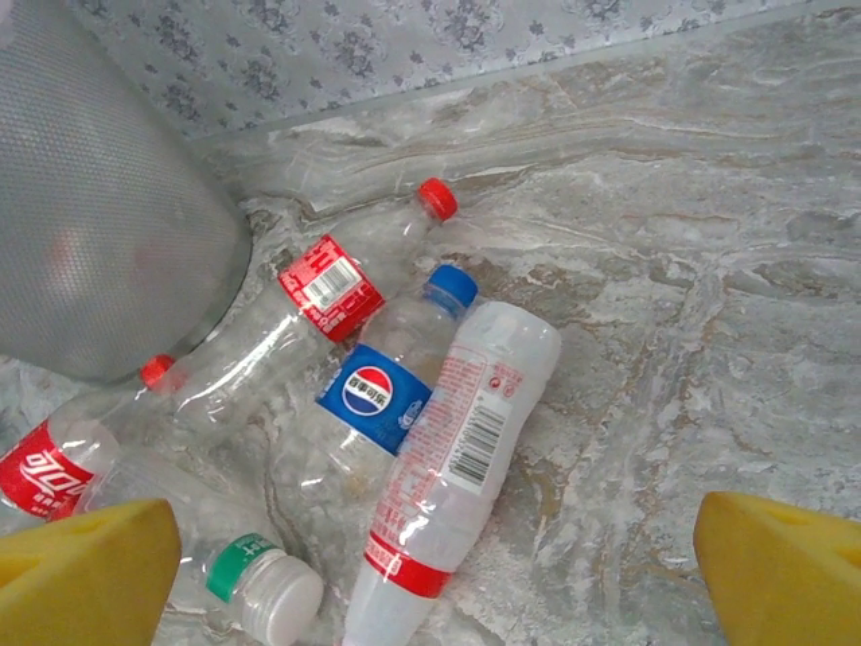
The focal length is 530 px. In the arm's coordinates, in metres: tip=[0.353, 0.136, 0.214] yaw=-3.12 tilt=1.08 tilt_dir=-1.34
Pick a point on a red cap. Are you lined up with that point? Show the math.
Red cap: pixel (435, 191)
Spot straight below the gripper: (591, 617)
Gap right in the picture ≈ -0.053 m
Gap up in the picture ≈ 0.253 m
Picture right, in the arm's axes = (cos(yaw), sin(yaw)) = (cos(-3.12), sin(-3.12)) = (-1.000, -0.022)
Picture up, in the arm's axes = (-sin(yaw), cos(yaw)) = (0.022, -1.000)
Move = gap right · picture right + gap up · picture up = -0.053 · (-1.000, -0.022) + 0.253 · (0.022, -1.000) = (0.059, -0.252) m
Target = tip + move = (0.353, 0.136) + (0.059, -0.252) = (0.412, -0.116) m
Distance to move = √(0.059² + (-0.252)²) = 0.259 m
Lined up (within 0.02 m)? 0.259 ≥ 0.02, so no
